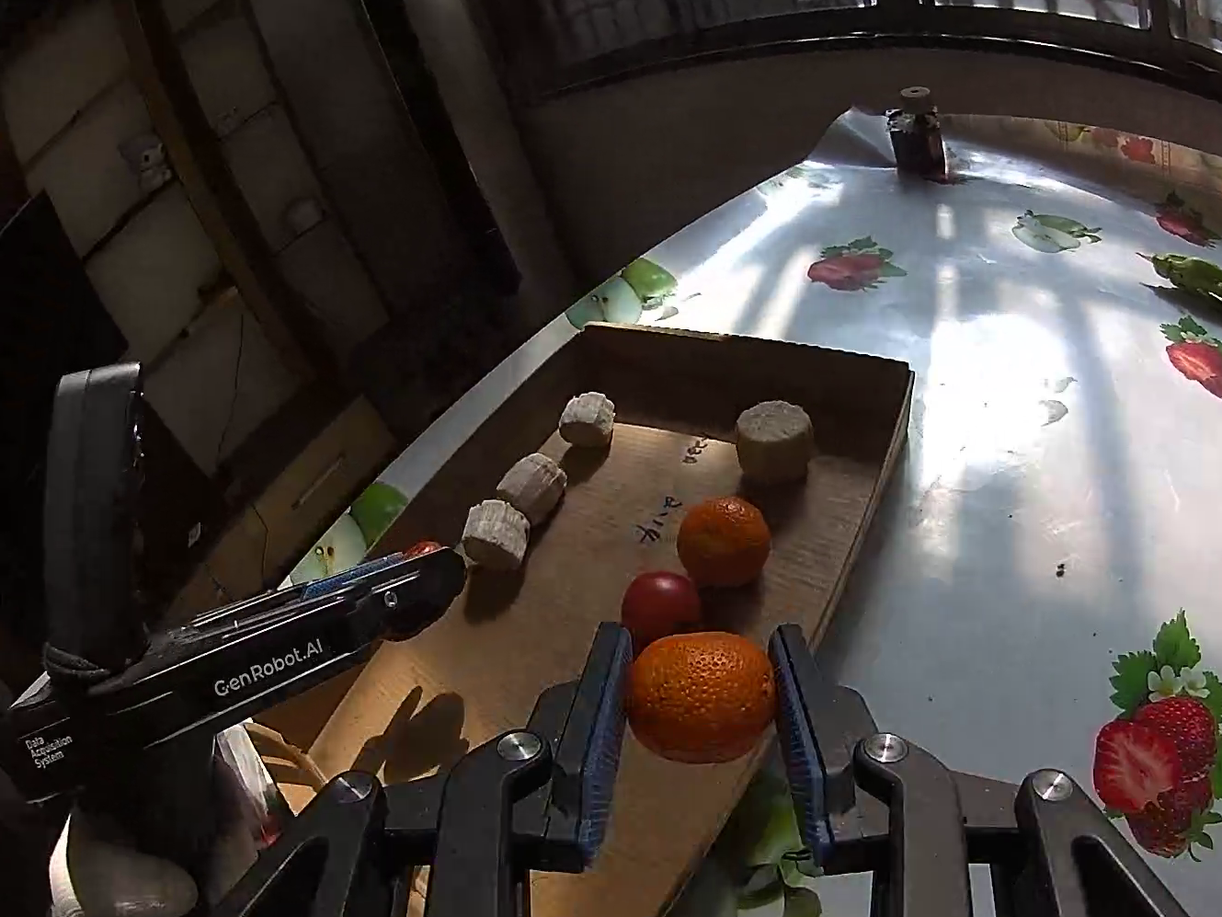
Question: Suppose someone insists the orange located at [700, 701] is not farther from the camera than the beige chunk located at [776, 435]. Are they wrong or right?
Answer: right

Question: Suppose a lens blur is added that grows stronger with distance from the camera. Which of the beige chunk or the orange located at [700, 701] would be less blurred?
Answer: the orange

